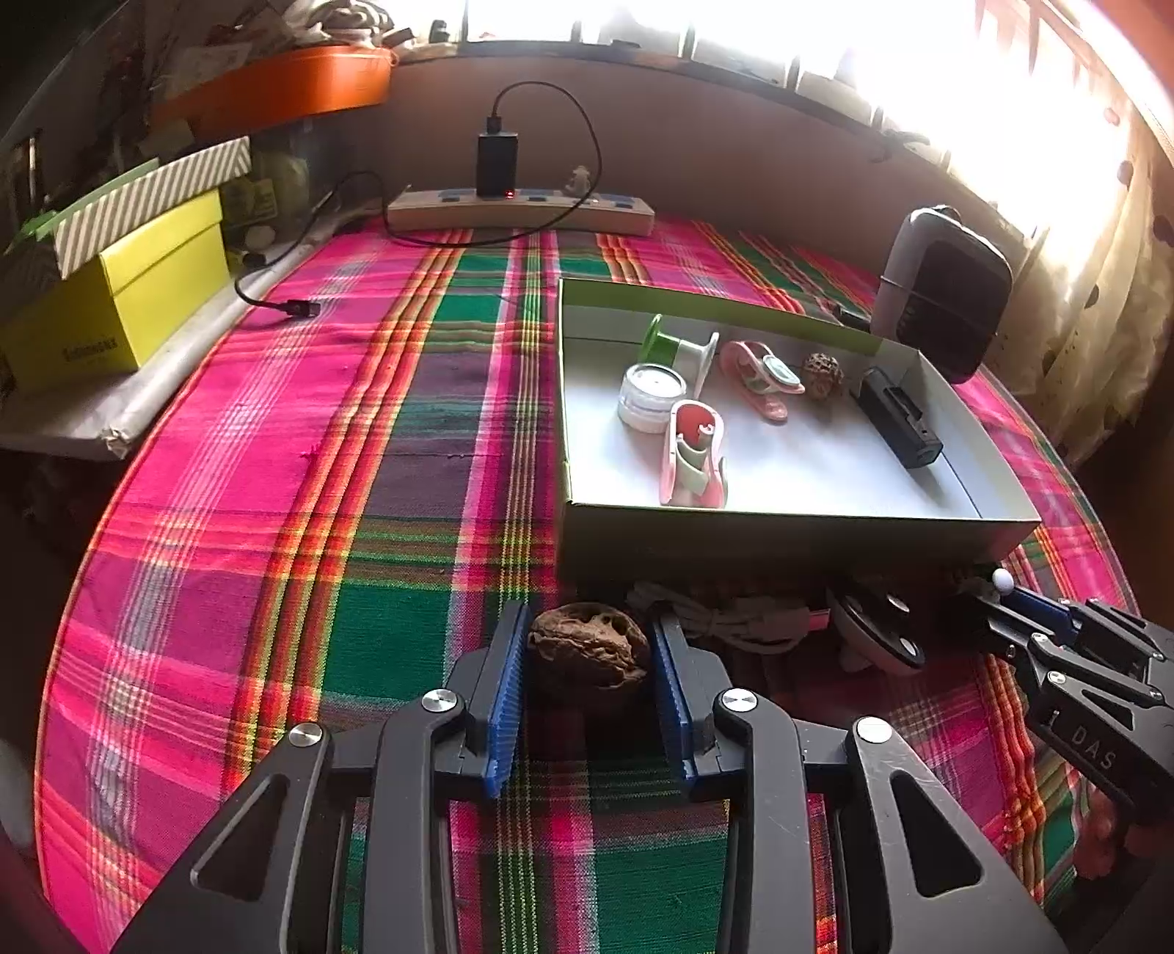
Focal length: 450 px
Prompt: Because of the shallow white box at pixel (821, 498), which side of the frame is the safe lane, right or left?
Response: left

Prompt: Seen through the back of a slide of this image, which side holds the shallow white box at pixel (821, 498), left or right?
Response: left

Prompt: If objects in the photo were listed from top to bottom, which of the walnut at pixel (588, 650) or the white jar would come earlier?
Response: the white jar

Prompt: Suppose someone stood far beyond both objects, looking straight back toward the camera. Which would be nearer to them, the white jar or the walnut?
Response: the white jar

